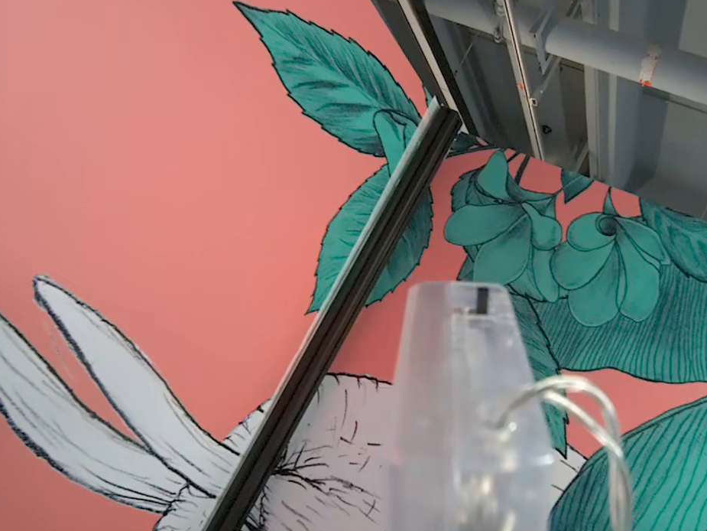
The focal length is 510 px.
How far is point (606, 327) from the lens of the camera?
0.548m

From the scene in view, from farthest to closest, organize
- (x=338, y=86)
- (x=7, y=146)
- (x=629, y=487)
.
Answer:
(x=338, y=86), (x=629, y=487), (x=7, y=146)

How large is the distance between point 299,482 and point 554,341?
0.372 m

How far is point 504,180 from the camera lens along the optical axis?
673 millimetres

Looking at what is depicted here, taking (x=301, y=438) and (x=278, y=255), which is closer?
(x=278, y=255)

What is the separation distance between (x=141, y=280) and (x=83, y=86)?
16.1cm

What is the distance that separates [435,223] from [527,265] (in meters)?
0.146

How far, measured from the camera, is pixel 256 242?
0.597 meters

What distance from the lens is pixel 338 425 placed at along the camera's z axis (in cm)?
68.5

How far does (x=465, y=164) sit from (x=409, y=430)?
0.689 meters

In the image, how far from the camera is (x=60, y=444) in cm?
51.8

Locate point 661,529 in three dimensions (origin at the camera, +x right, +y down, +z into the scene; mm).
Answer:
(315, 254, 463)

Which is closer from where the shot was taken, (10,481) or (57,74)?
(57,74)

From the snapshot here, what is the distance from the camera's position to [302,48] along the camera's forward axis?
21.77 inches

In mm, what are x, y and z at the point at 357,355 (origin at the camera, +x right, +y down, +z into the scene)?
(11, 114, 704)

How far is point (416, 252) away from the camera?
707 millimetres

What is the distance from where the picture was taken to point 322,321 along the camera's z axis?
71.7 centimetres

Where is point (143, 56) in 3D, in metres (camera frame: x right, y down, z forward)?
(-0.154, -0.150, 0.448)

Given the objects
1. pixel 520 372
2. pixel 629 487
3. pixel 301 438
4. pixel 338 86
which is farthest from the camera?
pixel 301 438

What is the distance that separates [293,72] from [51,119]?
0.723 feet

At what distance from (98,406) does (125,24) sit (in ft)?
1.031

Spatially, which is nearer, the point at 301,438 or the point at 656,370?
the point at 656,370

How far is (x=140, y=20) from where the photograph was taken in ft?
1.435
